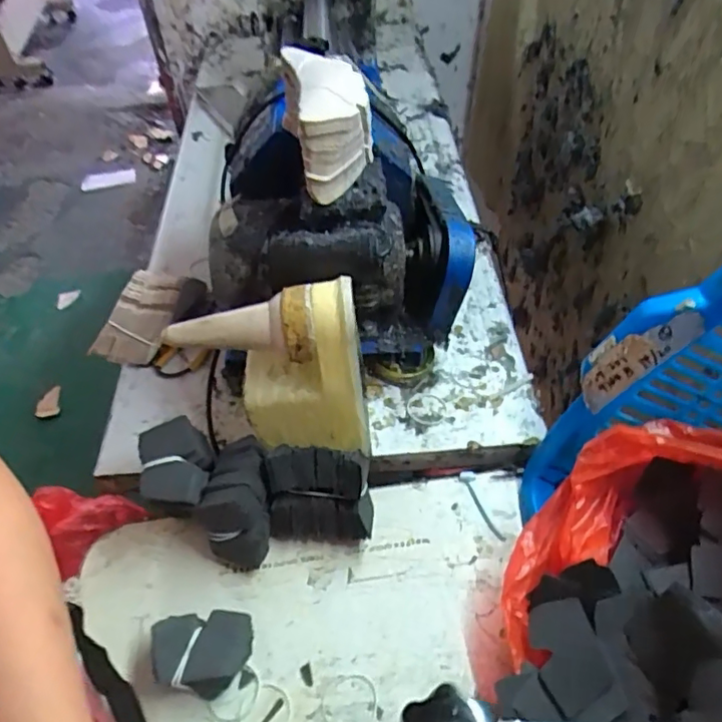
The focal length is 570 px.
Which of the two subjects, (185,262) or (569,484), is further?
(185,262)

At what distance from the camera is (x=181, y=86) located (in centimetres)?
156.3

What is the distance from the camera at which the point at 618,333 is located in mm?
530

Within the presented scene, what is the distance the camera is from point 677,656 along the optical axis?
0.43 m

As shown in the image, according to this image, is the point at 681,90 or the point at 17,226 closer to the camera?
the point at 681,90

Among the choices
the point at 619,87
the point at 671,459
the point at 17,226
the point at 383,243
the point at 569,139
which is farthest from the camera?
the point at 17,226

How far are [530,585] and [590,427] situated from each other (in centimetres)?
17.4

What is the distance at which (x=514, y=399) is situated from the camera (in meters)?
0.70

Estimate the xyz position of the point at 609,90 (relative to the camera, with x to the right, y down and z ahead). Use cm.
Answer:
(46.1, -50.2, 106.2)

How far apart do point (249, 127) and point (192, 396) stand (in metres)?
0.35

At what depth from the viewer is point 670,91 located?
835 millimetres

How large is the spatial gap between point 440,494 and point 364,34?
1013 millimetres

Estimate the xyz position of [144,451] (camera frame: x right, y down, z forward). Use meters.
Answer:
(-0.216, 0.091, 0.573)

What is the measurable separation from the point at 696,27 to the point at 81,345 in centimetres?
189.7

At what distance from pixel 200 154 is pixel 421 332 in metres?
0.64

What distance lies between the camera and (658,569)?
18.28 inches

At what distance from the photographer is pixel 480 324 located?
0.78 m

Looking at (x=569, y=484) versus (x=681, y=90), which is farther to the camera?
(x=681, y=90)

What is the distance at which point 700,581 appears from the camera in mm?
450

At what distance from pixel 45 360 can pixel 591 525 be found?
194.2cm

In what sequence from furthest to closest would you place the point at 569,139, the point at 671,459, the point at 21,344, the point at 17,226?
the point at 17,226 > the point at 21,344 > the point at 569,139 > the point at 671,459

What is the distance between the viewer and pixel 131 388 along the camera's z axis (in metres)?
0.73

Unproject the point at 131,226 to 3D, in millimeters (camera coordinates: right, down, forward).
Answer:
(-875, -515, 2185)
